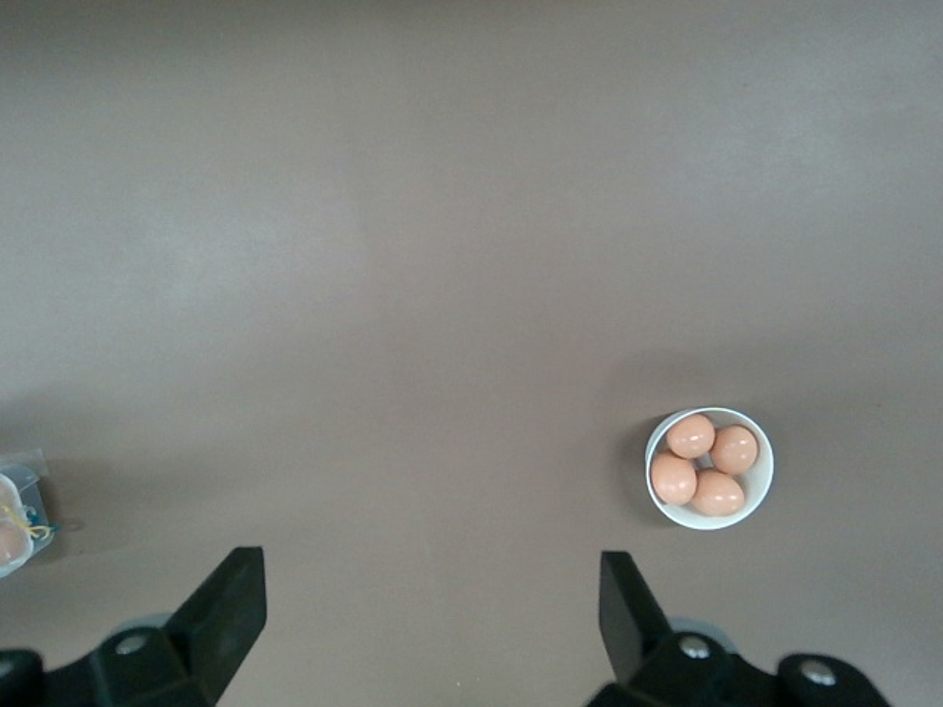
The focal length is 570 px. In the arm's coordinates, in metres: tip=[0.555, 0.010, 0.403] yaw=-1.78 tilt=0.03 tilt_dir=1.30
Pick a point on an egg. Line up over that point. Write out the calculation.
Egg: pixel (734, 449)
Where the gripper would land: (473, 369)
Gap right in the image ≈ 0.241 m
Gap up in the image ≈ -0.072 m
Image right, in the arm's axes = (cos(yaw), sin(yaw)) = (cos(-1.78), sin(-1.78)) = (-0.208, -0.978)
Image up, in the arm's axes = (-sin(yaw), cos(yaw)) = (0.978, -0.208)
Move = gap right * image right + gap up * image up = 0.241 * (-0.208, -0.978) + (-0.072) * (0.978, -0.208) = (-0.121, -0.221) m
Goal = tip + move = (0.555, 0.010) + (-0.121, -0.221) = (0.434, -0.211) m
Length of the move = sqrt((-0.121)^2 + (-0.221)^2) = 0.252 m
Lined up before the move (within 0.02 m)? 0.252 >= 0.02, so no
